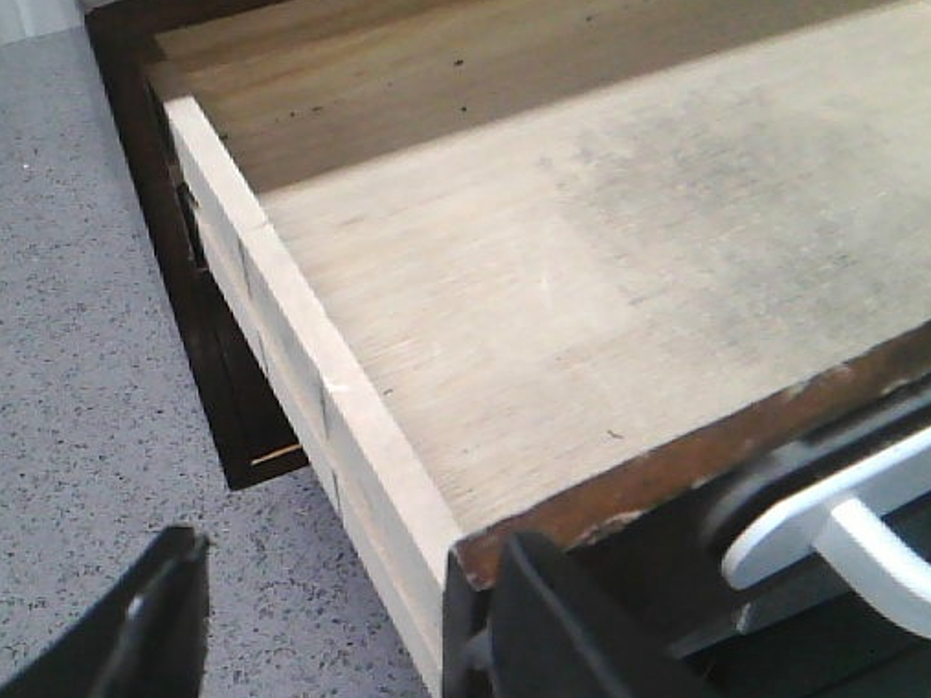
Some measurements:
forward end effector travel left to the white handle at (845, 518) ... 0.048 m
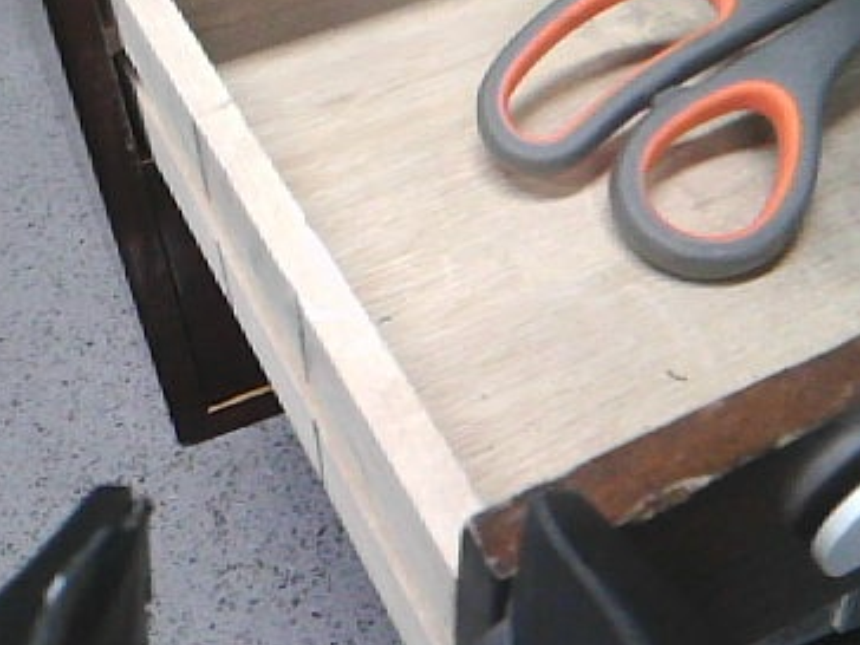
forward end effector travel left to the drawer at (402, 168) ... 0.175 m
